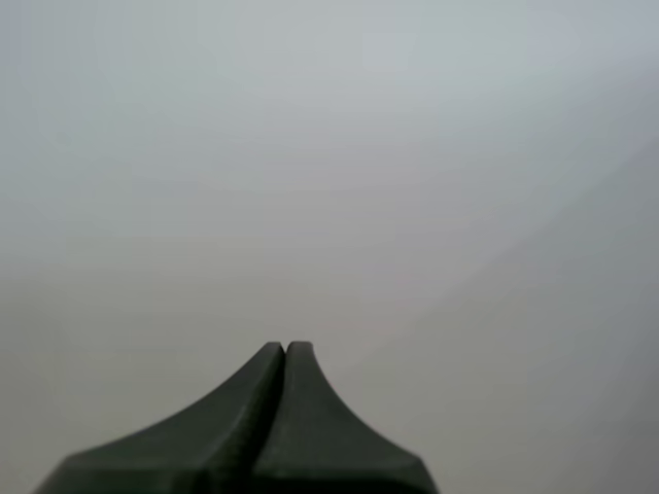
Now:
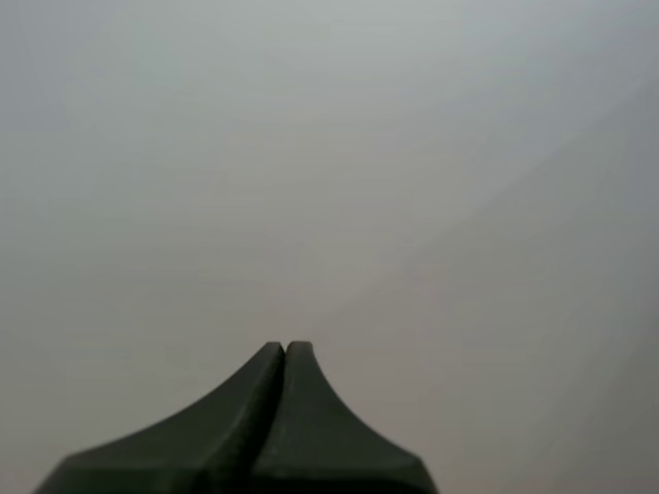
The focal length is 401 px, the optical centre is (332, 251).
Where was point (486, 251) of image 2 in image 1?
[481, 315]
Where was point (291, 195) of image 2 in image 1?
[293, 264]
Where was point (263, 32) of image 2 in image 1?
[266, 117]
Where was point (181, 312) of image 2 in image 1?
[186, 377]
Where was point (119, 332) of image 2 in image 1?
[124, 398]
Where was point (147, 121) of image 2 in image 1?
[157, 198]
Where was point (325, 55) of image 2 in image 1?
[324, 136]
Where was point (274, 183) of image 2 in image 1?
[276, 254]
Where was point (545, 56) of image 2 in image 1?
[528, 134]
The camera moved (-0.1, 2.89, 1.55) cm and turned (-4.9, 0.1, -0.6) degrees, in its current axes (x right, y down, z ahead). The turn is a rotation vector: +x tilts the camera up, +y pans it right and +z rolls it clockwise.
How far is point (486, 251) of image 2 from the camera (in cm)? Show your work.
Match in image 1: (481, 315)
Lens distortion: small
Corrected for the turn = (481, 315) rotated by (4.9, -0.1, 0.6) degrees = (478, 282)
Parallax in y = 282 − 251 = 31 px
Pixels from centre = 282 − 251 = 31 px
Depth = (focal length × move down − pixels from centre × move ahead) ÷ parallax = (401 × 2.89 − 31 × 1.55) ÷ 31 = (1158.89 − 48.05) ÷ 31 = 1110.84 ÷ 31 = 35.8 cm
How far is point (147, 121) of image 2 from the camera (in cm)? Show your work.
Match in image 1: (157, 198)
Lens distortion: small
Corrected for the turn = (157, 198) rotated by (4.9, -0.1, 0.6) degrees = (154, 161)
Parallax in y = 161 − 121 = 40 px
Pixels from centre = 161 − 251 = -90 px
Depth = (focal length × move down − pixels from centre × move ahead) ÷ parallax = (401 × 2.89 − (-90) × 1.55) ÷ 40 = (1158.89 − (-139.5)) ÷ 40 = 1298.39 ÷ 40 = 32.5 cm
